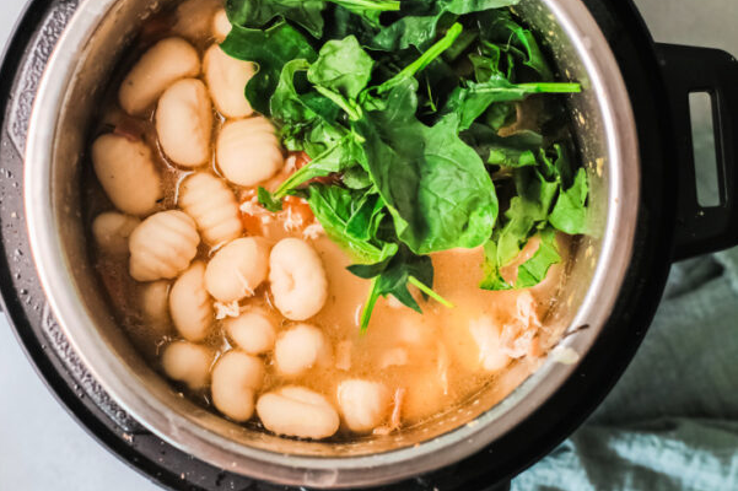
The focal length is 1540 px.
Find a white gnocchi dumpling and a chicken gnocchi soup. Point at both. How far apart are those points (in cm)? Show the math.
White gnocchi dumpling: at (184, 122), depth ≈ 63.2 cm
Chicken gnocchi soup: at (337, 195), depth ≈ 62.3 cm
Offset across the image ≈ 6.9 cm
Depth offset = 63.2 − 62.3 = 0.9 cm
Straight-line distance = √(offset across the image² + depth offset²) = √(6.9² + 0.9²) = 7.0 cm
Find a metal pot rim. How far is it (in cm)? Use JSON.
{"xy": [609, 239], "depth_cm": 60.1}
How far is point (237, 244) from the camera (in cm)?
63.4
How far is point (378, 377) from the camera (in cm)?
64.3
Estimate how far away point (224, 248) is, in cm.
63.6
